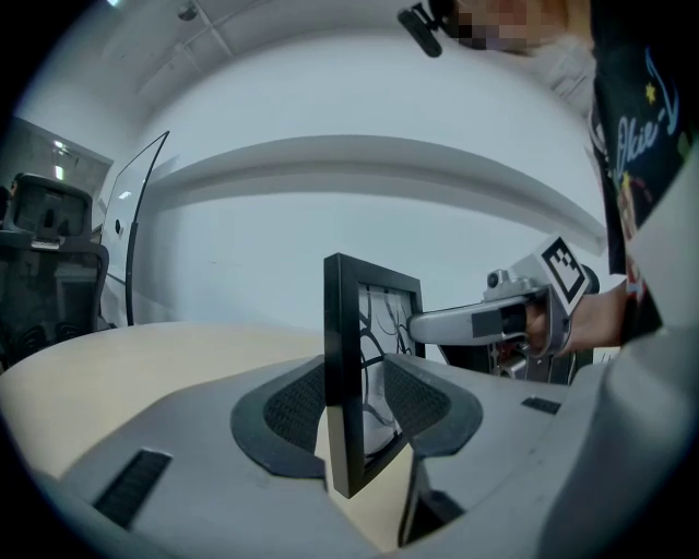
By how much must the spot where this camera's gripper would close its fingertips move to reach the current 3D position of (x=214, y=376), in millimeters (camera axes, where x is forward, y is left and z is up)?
(155, 301, -157)

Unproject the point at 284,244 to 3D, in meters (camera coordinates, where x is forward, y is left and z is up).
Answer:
(0.648, 0.273, 0.144)

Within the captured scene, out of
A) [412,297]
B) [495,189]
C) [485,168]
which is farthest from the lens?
[495,189]

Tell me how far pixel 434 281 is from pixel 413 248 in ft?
0.492

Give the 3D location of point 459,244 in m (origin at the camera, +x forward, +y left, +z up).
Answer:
(0.589, -0.438, 0.140)

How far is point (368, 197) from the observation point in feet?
2.042

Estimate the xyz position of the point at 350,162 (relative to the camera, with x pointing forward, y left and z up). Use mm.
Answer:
(623, 3, 502)

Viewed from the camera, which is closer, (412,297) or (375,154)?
(412,297)

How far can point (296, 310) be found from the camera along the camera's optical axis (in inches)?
25.23

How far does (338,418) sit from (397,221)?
0.640 meters

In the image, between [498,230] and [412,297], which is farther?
[498,230]

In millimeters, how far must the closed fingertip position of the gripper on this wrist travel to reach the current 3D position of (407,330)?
51

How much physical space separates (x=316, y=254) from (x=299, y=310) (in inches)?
9.16

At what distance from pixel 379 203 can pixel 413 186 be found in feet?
0.551

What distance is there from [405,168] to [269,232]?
64.5 cm

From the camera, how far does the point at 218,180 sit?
68.8 centimetres

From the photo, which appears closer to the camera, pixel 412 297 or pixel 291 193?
pixel 412 297

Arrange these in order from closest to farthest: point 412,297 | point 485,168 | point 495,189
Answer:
1. point 412,297
2. point 485,168
3. point 495,189

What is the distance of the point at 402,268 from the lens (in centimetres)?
60.6

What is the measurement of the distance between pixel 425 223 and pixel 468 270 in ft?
0.845

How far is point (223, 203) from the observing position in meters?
0.683

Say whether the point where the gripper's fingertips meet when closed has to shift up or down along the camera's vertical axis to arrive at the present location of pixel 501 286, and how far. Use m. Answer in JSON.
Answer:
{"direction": "up", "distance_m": 0.044}

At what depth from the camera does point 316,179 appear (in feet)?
2.105

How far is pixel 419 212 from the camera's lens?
23.80 inches

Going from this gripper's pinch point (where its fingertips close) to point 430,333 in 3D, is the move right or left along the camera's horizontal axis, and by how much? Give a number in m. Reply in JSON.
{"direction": "right", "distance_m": 0.058}

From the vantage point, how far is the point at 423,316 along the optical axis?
0.137m

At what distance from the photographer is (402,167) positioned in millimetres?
609
